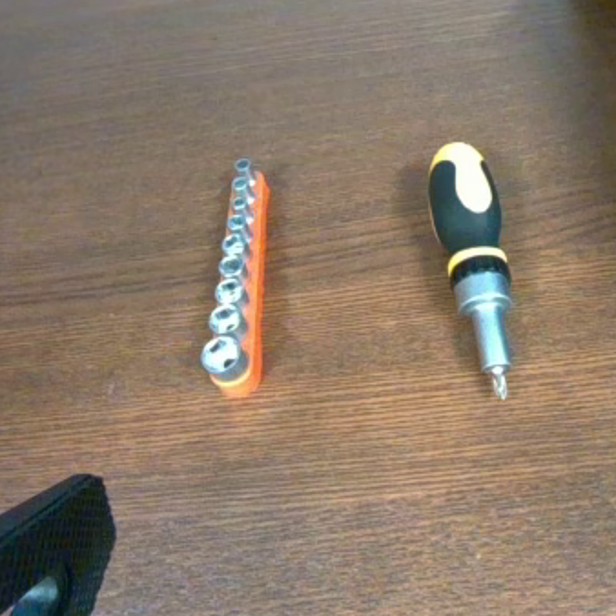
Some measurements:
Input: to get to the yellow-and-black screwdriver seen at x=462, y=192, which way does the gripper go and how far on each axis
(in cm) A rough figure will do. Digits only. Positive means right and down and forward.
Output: [3, 0, 17]
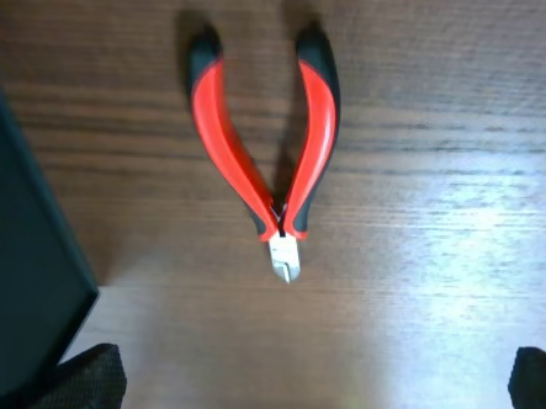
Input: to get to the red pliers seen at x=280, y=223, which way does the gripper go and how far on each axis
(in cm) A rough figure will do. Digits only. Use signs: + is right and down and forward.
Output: [-2, 0, 8]
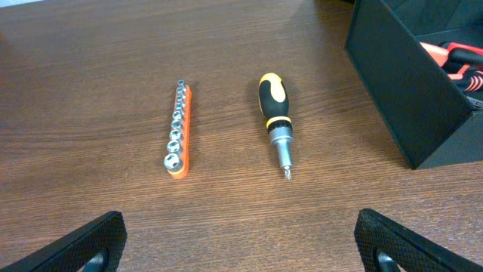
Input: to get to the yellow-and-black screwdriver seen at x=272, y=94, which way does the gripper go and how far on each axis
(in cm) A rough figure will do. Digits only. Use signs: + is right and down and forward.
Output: [3, 0, 17]
